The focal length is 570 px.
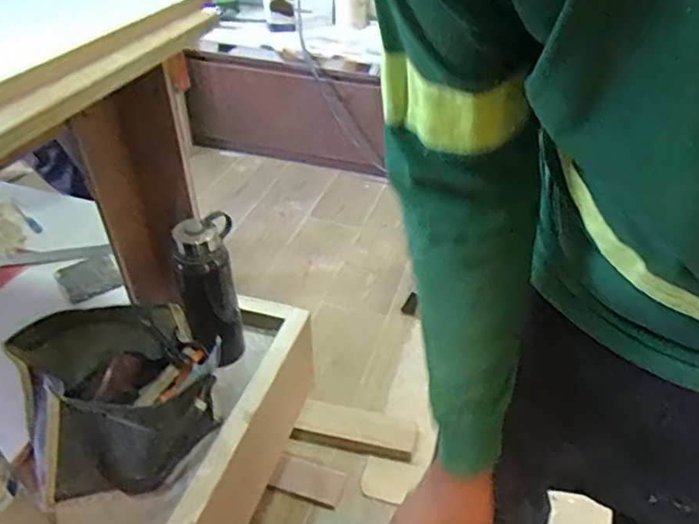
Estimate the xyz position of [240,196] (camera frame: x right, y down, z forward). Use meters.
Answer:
(-0.411, -0.248, 2.236)

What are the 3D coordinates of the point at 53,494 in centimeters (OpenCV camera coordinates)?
(-40.7, 32.3, 80.9)

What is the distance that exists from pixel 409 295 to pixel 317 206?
25.49 inches

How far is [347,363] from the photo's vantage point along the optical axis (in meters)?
1.487

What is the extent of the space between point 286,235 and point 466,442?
5.104 feet

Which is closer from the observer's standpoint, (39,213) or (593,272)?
(593,272)

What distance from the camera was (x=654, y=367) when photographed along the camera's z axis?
497mm

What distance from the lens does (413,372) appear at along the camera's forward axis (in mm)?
1452

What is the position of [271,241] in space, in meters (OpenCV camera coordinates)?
(-0.249, -0.063, 1.883)

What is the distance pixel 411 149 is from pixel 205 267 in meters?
0.562

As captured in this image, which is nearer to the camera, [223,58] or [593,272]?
[593,272]

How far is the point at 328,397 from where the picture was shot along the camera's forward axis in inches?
55.11

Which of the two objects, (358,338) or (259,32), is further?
(259,32)

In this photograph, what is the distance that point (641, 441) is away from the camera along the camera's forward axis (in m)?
0.523

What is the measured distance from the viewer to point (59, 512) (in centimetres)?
79.5

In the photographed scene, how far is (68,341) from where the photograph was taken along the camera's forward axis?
0.831 m

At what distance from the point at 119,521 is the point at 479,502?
566 millimetres

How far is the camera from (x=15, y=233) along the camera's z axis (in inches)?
47.38

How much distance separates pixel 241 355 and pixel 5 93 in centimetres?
62.3

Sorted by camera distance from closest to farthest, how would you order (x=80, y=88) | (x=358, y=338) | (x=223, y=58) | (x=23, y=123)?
(x=23, y=123) < (x=80, y=88) < (x=358, y=338) < (x=223, y=58)

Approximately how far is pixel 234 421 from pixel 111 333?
0.723 feet

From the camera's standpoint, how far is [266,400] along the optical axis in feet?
3.071

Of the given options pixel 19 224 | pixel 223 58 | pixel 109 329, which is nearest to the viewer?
pixel 109 329
